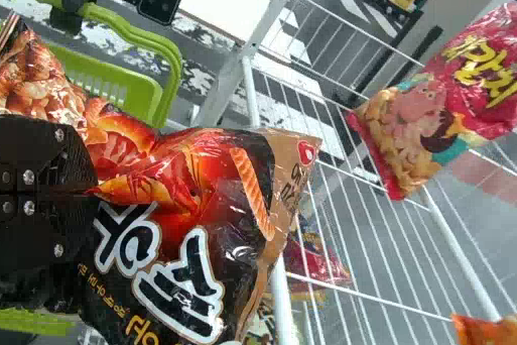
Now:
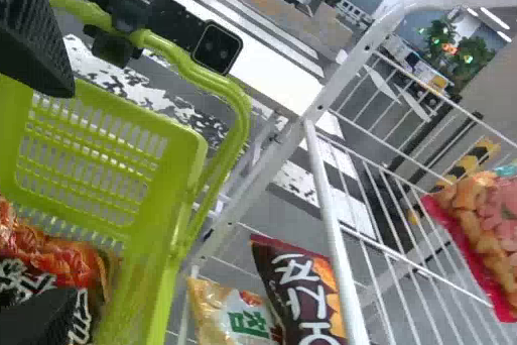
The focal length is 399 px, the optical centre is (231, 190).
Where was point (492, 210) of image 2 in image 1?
[390, 118]
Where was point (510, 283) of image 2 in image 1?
[399, 172]
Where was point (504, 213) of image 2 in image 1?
[398, 119]
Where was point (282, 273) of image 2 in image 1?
hidden
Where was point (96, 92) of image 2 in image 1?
[61, 49]
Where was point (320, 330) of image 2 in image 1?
hidden
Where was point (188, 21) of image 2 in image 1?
out of view
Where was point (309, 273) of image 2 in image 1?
hidden
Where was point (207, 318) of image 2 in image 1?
hidden
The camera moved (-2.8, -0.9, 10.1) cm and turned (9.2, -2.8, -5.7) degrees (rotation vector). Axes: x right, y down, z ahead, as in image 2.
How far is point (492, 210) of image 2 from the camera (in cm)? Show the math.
Match in image 1: (390, 118)
Lens distortion: small
Corrected for the turn = (390, 118) rotated by (-9.2, 2.8, 5.7) degrees = (414, 199)
Shift in x = 414 - 492 = -78 px
Pixels from centre = 414 - 231 = 183 px
Depth = (focal length · move right - pixels from centre · move ahead) / shift = (399 · (-2.8) - 183 · 10.1) / (-78) = (-1117.2 - 1848.3) / (-78) = -2965.5 / (-78) = 38.0 cm
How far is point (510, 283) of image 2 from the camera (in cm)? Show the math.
Match in image 1: (399, 172)
Lens distortion: small
Corrected for the turn = (399, 172) rotated by (-9.2, 2.8, 5.7) degrees = (422, 255)
Shift in x = 422 - 510 = -88 px
Pixels from centre = 422 - 231 = 191 px
Depth = (focal length · move right - pixels from centre · move ahead) / shift = (399 · (-2.8) - 191 · 10.1) / (-88) = (-1117.2 - 1929.1) / (-88) = -3046.3 / (-88) = 34.6 cm
